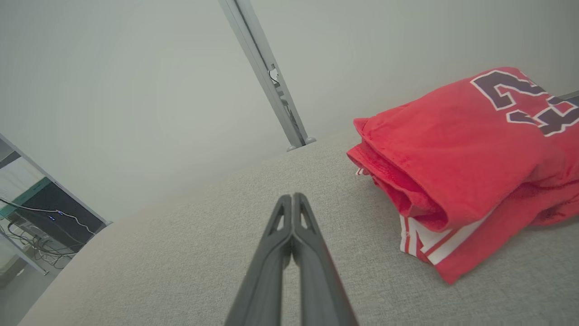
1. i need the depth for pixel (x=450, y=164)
17.7 cm
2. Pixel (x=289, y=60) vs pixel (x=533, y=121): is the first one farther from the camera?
Yes
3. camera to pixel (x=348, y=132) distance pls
45.3 cm
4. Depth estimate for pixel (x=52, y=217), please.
134.8 cm
